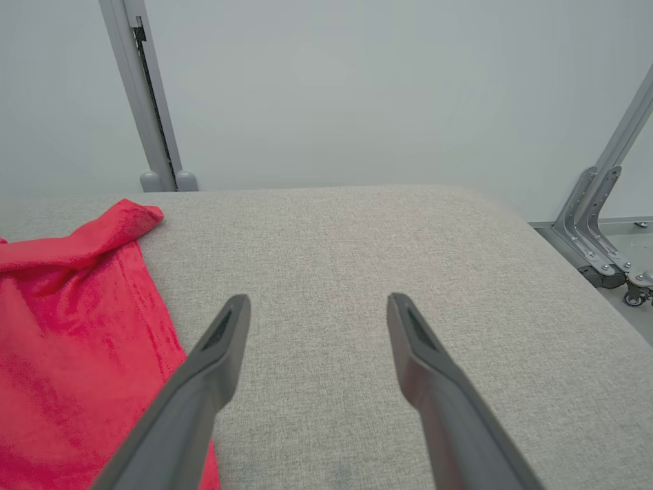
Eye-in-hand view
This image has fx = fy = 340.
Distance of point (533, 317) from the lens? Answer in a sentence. Along the camera's viewing axis, point (533, 317) is 263 millimetres out.
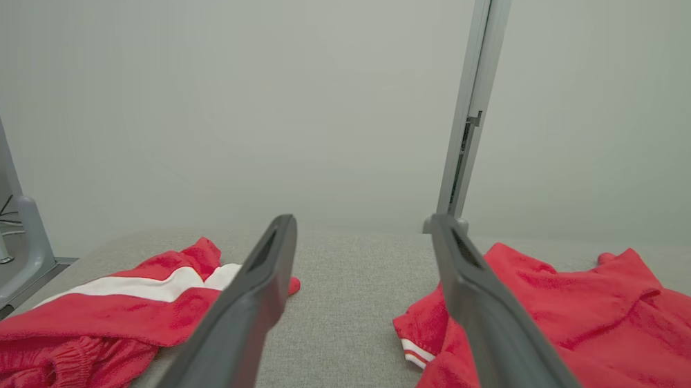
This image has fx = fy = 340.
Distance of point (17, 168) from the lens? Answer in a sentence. Along the camera's viewing axis, point (17, 168) is 782 millimetres out.
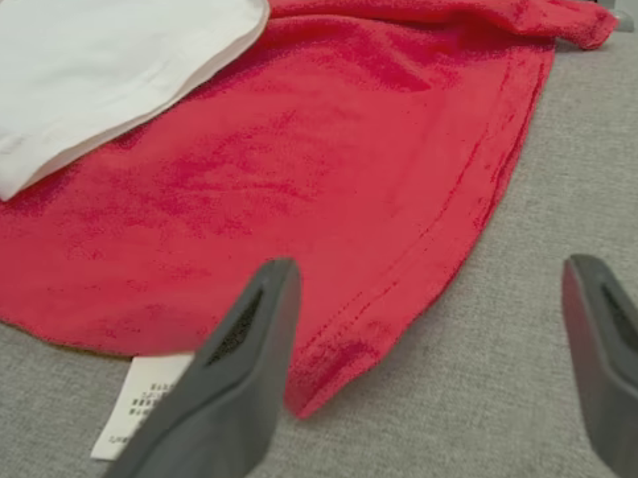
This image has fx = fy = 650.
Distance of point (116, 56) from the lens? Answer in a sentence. Along the camera's viewing axis, point (116, 56) is 278 millimetres out.
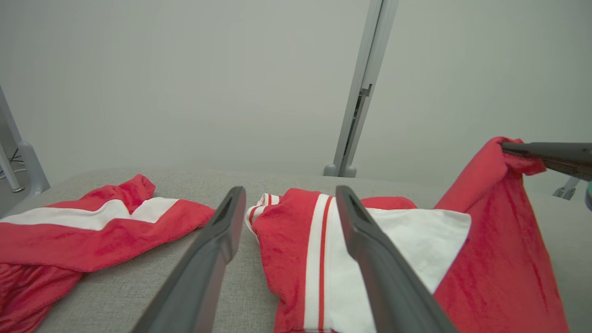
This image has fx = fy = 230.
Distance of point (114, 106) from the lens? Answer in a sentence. Along the camera's viewing axis, point (114, 106) is 621 millimetres out.
